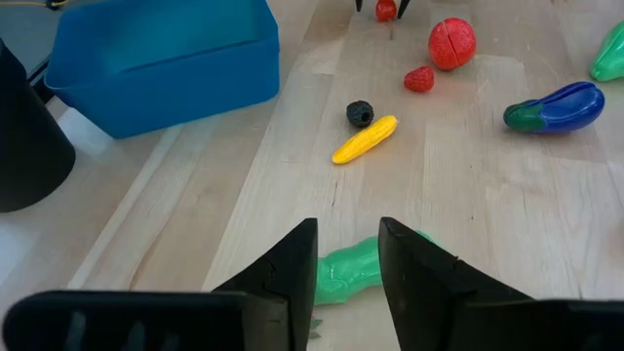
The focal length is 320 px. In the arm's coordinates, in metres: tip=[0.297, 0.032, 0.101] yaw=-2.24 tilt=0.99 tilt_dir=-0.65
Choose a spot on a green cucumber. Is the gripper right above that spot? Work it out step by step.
Green cucumber: at (353, 273)
Going straight down, the gripper lands at: (337, 313)
Error right in the picture: about 0.009 m
Error up in the picture: about 0.016 m
Picture right, in the arm's axes = (cos(yaw), sin(yaw)) = (cos(-2.24), sin(-2.24)) = (-0.620, -0.784)
Picture up, in the arm's axes = (-sin(yaw), cos(yaw)) = (0.784, -0.620)
Move = error right * picture right + error up * picture up = 0.009 * (-0.620, -0.784) + 0.016 * (0.784, -0.620) = (0.007, -0.017) m
Goal = tip + move = (0.297, 0.032) + (0.007, -0.017) = (0.304, 0.015) m
Length of the move = sqrt(0.007^2 + (-0.017)^2) = 0.018 m
Lined up (within 0.02 m)? 0.018 < 0.02, so yes
